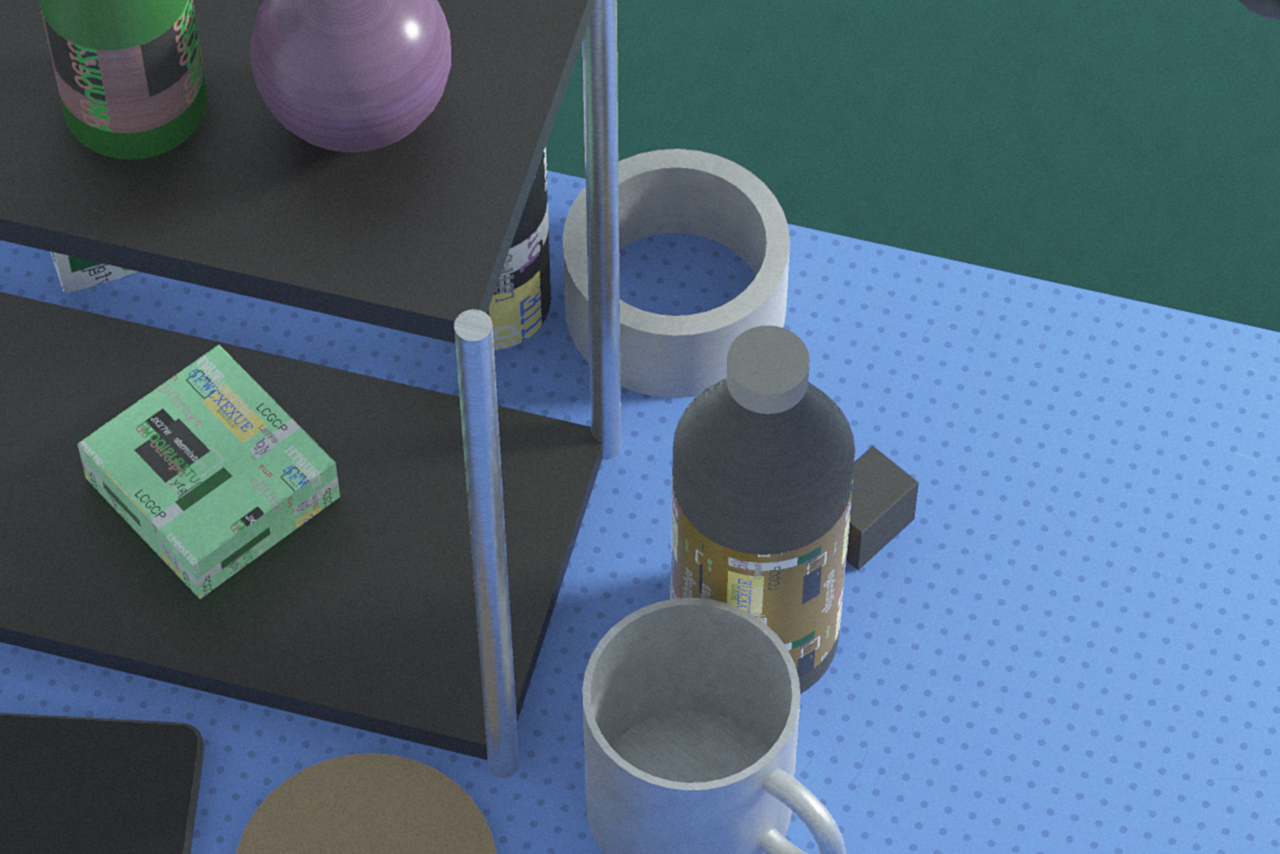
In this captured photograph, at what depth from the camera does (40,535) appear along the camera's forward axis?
5.066 feet

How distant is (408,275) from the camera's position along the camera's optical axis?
49.09 inches

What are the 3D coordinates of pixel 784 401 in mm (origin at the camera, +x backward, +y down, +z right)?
(-1363, -9, 52)

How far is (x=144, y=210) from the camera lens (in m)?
1.26

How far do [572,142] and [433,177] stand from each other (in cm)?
96.4

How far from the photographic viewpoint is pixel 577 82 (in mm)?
2177

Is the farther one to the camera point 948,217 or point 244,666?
point 948,217

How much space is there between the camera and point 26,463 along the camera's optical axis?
1563 mm

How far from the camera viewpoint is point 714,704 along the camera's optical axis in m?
1.50

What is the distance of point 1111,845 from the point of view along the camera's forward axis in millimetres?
1484

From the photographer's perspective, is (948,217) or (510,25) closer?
(510,25)

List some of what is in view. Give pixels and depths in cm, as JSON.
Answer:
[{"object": "box", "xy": [209, 470], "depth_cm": 152.7}, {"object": "ball", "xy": [351, 68], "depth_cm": 122.3}]

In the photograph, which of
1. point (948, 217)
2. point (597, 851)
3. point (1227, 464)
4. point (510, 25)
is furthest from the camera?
point (948, 217)

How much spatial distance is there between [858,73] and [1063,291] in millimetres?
499

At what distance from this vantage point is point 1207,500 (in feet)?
5.14

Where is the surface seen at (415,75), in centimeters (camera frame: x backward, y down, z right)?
(-123.2, -11.5, -7.3)

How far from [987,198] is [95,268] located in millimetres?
702

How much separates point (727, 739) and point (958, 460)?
16.6 centimetres
